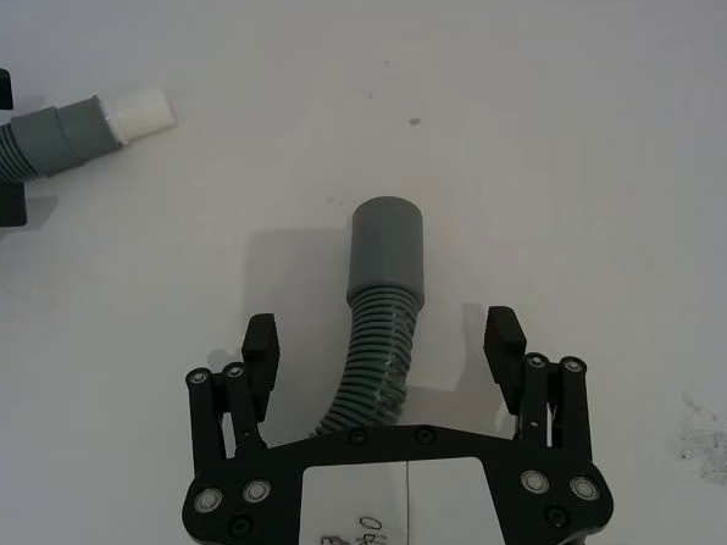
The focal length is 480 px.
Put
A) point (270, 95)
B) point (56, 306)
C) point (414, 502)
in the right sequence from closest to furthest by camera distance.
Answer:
1. point (414, 502)
2. point (56, 306)
3. point (270, 95)

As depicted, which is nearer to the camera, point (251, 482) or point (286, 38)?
point (251, 482)

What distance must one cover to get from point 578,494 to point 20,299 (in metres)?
0.194

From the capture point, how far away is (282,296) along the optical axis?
17.6 centimetres

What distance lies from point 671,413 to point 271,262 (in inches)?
5.79

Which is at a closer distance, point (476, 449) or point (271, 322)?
point (476, 449)

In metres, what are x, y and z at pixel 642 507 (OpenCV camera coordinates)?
(0.083, 0.071, 0.141)

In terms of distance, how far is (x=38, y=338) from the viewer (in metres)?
0.171

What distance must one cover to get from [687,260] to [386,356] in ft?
0.406

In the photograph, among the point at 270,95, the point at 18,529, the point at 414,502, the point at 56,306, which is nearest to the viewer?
the point at 414,502

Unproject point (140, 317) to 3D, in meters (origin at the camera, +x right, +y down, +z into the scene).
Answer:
(-0.081, 0.016, 0.174)

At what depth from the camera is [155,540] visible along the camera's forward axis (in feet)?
0.462

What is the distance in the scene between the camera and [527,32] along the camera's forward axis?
0.241 m

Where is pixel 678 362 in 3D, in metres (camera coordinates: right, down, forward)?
(0.108, 0.031, 0.162)

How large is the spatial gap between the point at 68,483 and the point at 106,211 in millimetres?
103

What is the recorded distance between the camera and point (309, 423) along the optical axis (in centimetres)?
15.5

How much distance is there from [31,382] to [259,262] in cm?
8.8

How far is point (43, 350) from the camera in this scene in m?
0.169

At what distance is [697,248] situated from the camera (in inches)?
7.16

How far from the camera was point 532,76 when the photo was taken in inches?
8.91

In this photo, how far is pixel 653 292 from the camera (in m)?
0.174

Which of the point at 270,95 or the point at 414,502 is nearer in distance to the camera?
the point at 414,502

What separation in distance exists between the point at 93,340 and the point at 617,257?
0.641 ft
